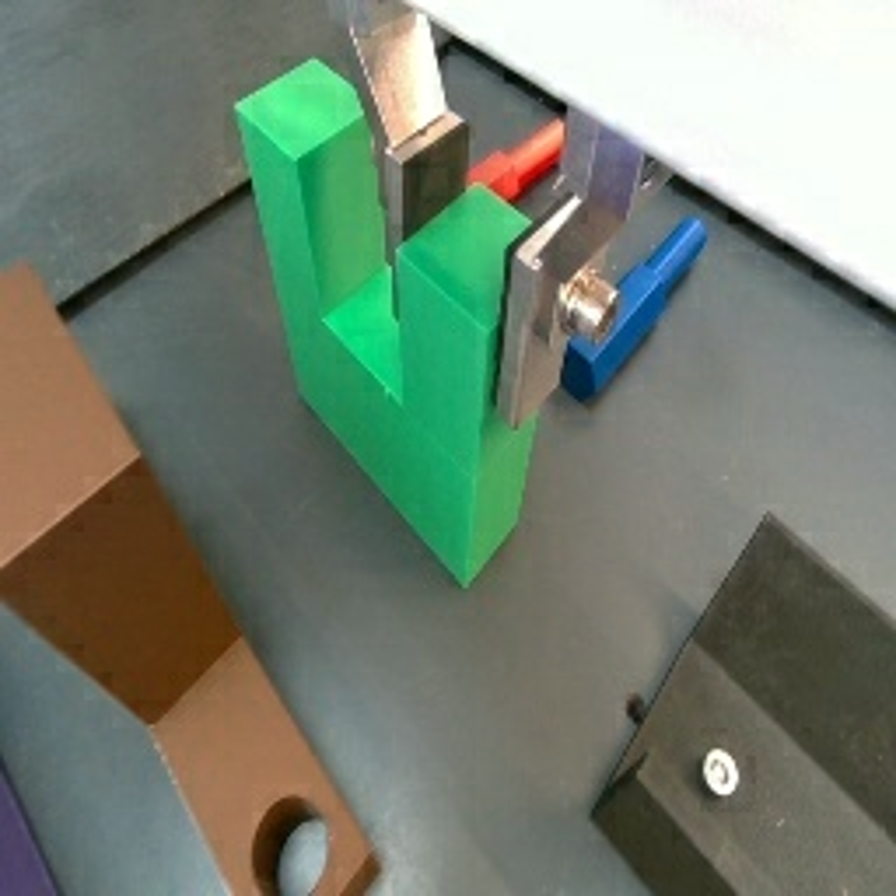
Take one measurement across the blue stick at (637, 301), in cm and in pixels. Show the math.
Physical size ~ 10.0 cm
Edge pixels: (566, 391), (699, 224)
Size in pixels = sqrt((699 - 566)**2 + (391 - 224)**2) = 213 px
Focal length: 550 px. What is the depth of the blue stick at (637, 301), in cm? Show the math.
Depth = focal length * physical size / size in pixels = 550 * 10.0 / 213 = 25.8 cm
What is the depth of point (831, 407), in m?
0.239
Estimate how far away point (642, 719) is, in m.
0.176
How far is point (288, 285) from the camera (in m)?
0.213
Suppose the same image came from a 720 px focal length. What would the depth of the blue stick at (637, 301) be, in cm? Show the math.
Depth = focal length * physical size / size in pixels = 720 * 10.0 / 213 = 33.8 cm
